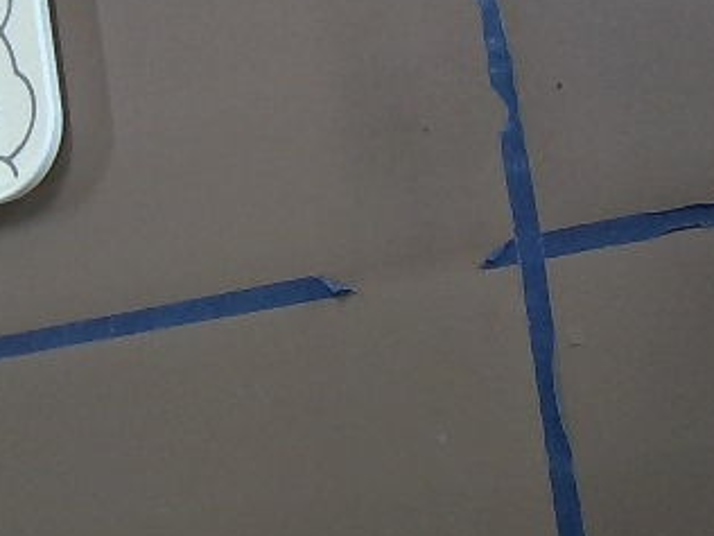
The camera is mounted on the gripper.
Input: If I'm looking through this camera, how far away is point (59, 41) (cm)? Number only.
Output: 47.9
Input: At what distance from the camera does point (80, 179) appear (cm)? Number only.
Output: 47.1
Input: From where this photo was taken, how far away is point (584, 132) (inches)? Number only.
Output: 14.8
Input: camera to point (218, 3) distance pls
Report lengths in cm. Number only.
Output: 44.6
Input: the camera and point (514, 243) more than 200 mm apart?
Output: yes
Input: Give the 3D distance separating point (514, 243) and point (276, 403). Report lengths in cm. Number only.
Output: 11.7
